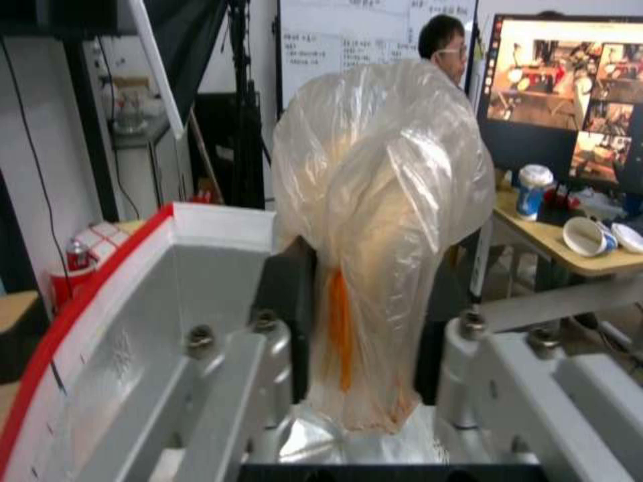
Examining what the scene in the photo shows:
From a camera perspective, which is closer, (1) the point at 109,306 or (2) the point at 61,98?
(1) the point at 109,306

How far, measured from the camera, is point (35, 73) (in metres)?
0.857

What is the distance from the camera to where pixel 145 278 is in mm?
250

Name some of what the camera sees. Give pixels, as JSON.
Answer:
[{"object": "takeout bag", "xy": [382, 234]}]

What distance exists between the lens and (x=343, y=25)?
88.05 inches

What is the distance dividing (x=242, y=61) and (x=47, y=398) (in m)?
1.565

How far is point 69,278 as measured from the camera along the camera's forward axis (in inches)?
36.89

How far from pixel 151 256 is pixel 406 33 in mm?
2508

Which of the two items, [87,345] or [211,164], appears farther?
[211,164]

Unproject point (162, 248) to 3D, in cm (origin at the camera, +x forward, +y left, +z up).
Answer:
(27.5, 13.6, -0.5)

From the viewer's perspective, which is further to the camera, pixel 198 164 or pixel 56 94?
pixel 198 164

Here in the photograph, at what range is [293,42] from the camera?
2.197 m

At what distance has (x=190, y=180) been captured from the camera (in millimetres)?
2491

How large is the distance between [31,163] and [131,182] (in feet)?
2.303

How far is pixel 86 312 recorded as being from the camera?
20.8cm

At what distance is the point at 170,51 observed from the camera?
997 mm

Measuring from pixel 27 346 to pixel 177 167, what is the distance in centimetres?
166.6

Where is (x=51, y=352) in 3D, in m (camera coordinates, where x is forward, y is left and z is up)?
(0.184, 0.154, -0.048)
